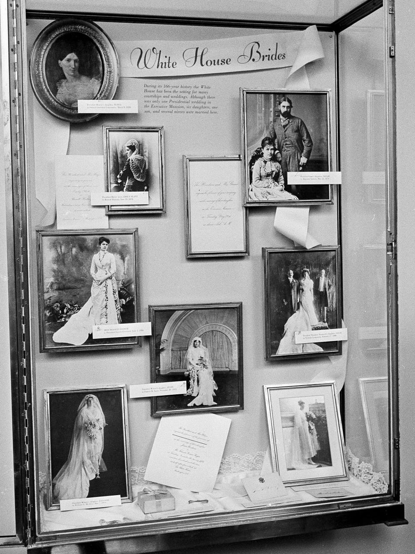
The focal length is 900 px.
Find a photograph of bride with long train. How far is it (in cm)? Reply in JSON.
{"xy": [301, 300], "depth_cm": 217.2}
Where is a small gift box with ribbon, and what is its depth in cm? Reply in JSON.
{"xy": [155, 500], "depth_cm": 200.5}
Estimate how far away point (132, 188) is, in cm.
207.6
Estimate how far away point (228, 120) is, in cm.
212.7
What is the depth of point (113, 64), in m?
2.048
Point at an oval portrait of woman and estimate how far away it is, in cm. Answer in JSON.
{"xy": [72, 67], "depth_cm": 202.8}
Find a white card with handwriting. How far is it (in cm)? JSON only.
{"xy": [188, 451], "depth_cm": 212.1}
